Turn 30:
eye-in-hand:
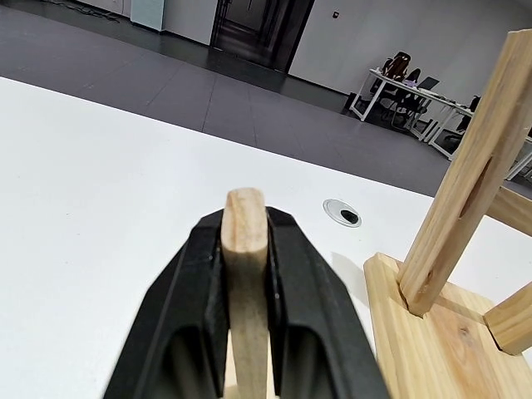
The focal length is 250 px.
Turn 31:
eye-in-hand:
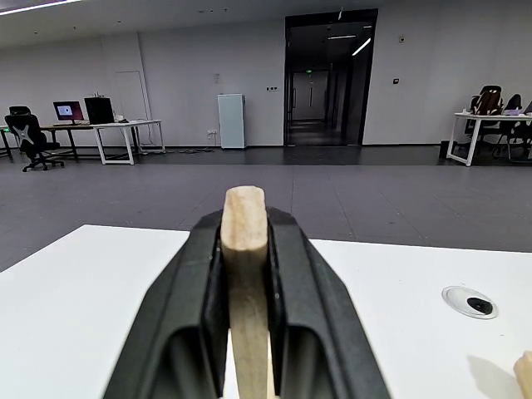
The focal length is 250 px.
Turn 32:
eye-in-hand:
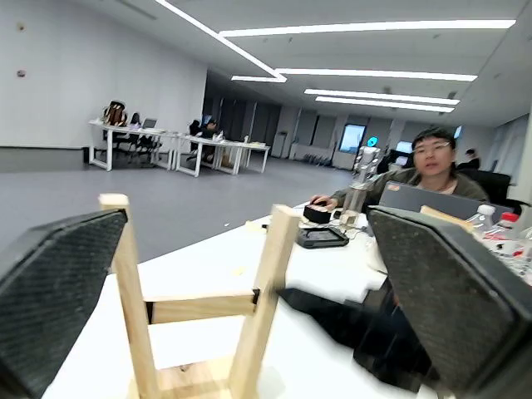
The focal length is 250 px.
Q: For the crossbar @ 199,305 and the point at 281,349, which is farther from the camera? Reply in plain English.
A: Farther: the point at 281,349
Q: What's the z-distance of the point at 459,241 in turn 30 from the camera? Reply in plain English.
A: The camera is 19.5 cm from the point at 459,241 in turn 30.
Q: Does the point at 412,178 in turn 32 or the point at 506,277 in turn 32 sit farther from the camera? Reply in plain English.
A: The point at 412,178 in turn 32 is further.
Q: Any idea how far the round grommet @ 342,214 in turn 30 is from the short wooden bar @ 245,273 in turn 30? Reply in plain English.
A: Just about 33.7 cm.
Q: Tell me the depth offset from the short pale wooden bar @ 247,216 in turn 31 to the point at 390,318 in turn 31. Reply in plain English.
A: By about 23.8 cm.
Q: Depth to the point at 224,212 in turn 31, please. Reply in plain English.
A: Approximately 8.2 cm.
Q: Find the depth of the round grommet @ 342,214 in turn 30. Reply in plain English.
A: 38.0 cm, roughly.
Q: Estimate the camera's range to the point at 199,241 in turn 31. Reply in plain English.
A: About 7.2 cm from the camera.
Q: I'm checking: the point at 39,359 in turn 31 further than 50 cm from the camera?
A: No
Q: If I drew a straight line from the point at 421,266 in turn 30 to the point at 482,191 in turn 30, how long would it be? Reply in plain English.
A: Somewhere around 7.7 cm.
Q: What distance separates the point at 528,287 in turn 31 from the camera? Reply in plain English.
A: The depth is 36.3 cm.
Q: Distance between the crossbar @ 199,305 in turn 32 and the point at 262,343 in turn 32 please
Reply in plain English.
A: Around 8.0 cm.
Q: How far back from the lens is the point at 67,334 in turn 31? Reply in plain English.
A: The depth is 30.5 cm.
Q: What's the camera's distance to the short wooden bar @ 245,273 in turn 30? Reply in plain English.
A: It's about 6.8 cm away.
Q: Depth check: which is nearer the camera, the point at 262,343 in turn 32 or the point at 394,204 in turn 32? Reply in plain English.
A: Pretty sure it's the point at 262,343 in turn 32.
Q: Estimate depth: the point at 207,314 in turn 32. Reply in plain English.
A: The depth is 22.5 cm.
